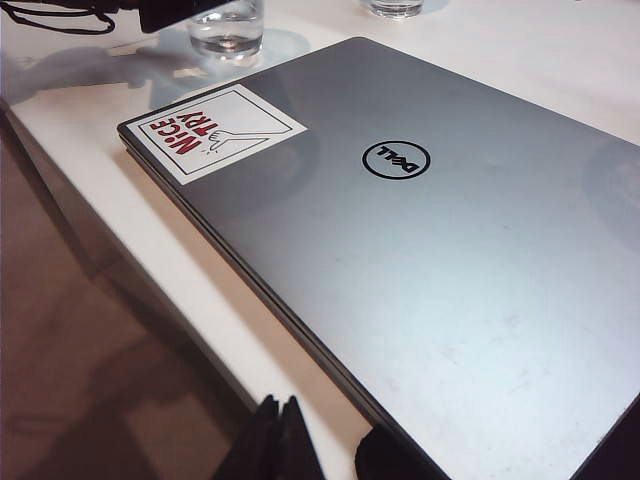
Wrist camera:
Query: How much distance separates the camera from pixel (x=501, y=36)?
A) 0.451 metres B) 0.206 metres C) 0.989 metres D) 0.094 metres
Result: A
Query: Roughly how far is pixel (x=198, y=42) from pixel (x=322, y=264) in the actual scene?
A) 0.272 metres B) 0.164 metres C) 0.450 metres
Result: A
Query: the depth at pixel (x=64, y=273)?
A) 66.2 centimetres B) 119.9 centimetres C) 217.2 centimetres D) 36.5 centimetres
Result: B
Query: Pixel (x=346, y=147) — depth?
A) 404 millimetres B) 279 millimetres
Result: B
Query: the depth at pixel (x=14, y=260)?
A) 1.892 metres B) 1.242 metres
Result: B
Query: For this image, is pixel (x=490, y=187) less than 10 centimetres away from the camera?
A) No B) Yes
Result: A
